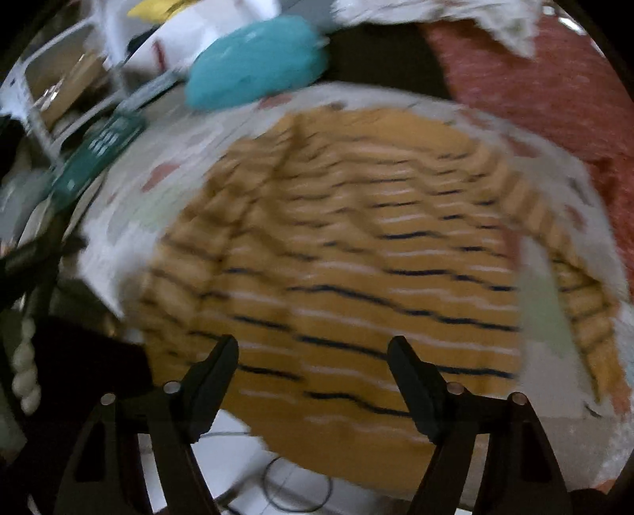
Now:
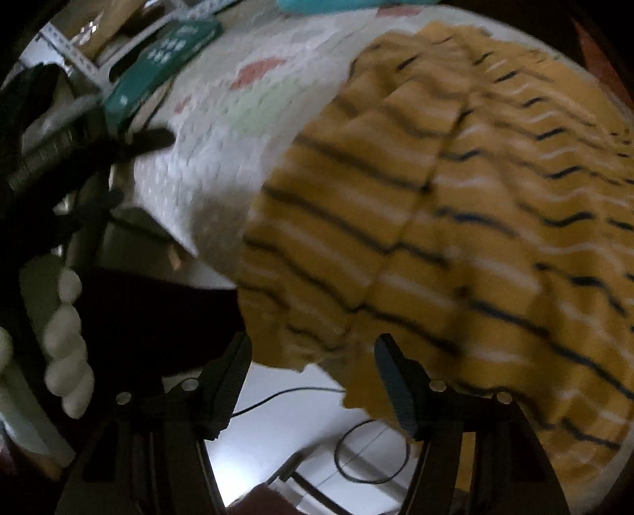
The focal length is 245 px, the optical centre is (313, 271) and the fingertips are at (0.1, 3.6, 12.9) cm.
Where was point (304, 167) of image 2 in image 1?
[170, 255]
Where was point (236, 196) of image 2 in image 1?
[140, 274]
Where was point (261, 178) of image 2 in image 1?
[150, 262]
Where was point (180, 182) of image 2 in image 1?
[108, 262]
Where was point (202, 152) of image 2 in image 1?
[121, 241]
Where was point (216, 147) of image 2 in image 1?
[129, 238]
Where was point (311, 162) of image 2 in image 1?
[173, 252]
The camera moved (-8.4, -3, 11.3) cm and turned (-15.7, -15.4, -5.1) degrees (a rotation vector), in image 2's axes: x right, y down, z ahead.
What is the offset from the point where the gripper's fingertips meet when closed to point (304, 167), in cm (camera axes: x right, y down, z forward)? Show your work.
Match in image 1: (170, 255)
Lens distortion: too large to triangulate
Estimated depth ≈ 15.1 cm
Right of the camera ≈ -0.6 cm
Down from the camera ≈ -6.9 cm
From the fingertips = (right, down, depth) - fingertips = (-0.6, -6.9, 15.1) - (0.1, 3.6, 12.9) = (-0.7, -10.5, 2.2) cm
Between the fingers? no
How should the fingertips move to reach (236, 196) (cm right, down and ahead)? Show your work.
Match in image 1: (140, 274)
Lens distortion: too large to triangulate
Estimated depth ≈ 18.8 cm
Right of the camera ≈ -6.3 cm
Down from the camera ≈ -6.2 cm
From the fingertips = (right, down, depth) - fingertips = (-6.3, -6.2, 18.8) - (0.1, 3.6, 12.9) = (-6.4, -9.8, 5.9) cm
Between the fingers? no
